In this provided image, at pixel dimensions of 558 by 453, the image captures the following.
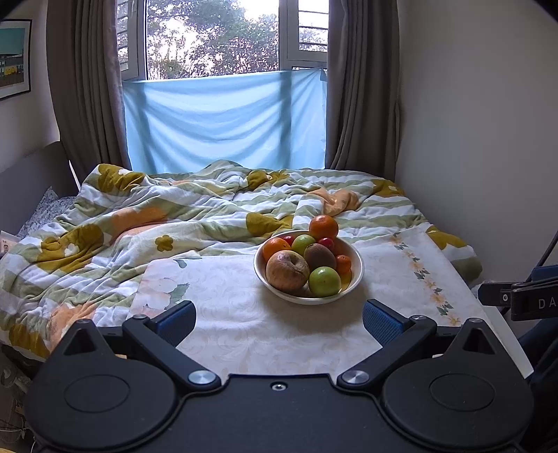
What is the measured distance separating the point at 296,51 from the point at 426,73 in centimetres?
77.4

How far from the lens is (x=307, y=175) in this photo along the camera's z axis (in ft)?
4.428

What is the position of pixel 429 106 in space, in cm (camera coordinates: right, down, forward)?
(74.4, -68.2, 100.3)

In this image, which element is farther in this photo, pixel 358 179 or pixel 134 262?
pixel 358 179

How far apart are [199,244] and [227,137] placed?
0.943m

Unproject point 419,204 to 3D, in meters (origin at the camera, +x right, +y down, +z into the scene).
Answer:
(0.759, -0.214, 1.257)

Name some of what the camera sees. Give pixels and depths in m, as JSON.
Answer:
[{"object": "wrinkled brown apple", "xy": [288, 270], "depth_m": 0.393}, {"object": "green apple", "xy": [324, 281], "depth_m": 0.391}, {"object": "kiwi", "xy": [320, 255], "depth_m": 0.438}, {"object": "pale bowl", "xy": [356, 275], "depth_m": 0.443}]

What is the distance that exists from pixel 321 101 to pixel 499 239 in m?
1.282

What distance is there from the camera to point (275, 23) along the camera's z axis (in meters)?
1.154

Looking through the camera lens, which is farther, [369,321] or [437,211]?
[437,211]

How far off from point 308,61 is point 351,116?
44.5cm

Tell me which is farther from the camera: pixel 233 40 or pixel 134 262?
pixel 233 40

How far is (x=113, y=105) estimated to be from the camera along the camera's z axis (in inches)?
43.14

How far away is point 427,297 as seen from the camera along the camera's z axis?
1.378ft

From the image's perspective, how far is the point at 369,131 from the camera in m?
1.419

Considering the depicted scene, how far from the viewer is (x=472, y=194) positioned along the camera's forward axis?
33.24 inches

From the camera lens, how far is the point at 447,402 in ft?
0.143

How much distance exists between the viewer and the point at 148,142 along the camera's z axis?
1.444 m
